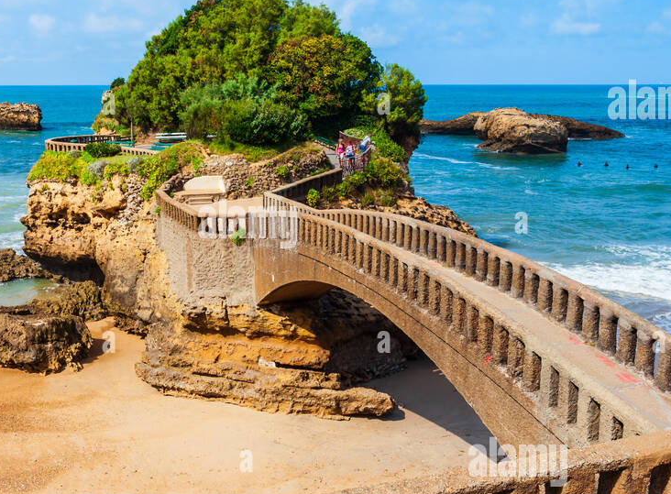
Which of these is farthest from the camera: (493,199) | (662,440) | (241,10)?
(493,199)

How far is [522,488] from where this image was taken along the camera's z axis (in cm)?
552

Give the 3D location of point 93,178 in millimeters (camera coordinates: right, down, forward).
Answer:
(-10274, -2932, 31192)

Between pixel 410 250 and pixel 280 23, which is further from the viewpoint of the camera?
pixel 280 23

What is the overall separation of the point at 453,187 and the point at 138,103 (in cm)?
3356

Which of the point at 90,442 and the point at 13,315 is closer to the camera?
the point at 90,442

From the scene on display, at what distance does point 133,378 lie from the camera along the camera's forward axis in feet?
78.3

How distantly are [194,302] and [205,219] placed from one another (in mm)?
2827

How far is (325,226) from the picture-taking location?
19.7 metres

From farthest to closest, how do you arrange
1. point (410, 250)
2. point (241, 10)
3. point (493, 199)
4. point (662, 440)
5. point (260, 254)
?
point (493, 199) → point (241, 10) → point (260, 254) → point (410, 250) → point (662, 440)

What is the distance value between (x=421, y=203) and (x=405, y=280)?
58.2 feet

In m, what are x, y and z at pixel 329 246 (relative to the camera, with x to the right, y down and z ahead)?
(-0.18, -0.02, 19.59)

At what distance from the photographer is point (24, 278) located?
118ft

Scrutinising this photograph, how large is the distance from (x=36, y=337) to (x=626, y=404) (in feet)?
64.8

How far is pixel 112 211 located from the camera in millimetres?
30354

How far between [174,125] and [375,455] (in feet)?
78.2

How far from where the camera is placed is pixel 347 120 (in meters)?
36.3

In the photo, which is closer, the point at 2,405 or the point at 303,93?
the point at 2,405

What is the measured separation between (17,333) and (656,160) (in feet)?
237

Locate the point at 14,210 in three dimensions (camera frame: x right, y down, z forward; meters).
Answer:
(-23.39, -2.71, 52.93)

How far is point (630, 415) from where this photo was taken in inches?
376

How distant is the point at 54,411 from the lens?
21315 mm

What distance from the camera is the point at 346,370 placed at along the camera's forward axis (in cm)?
2400
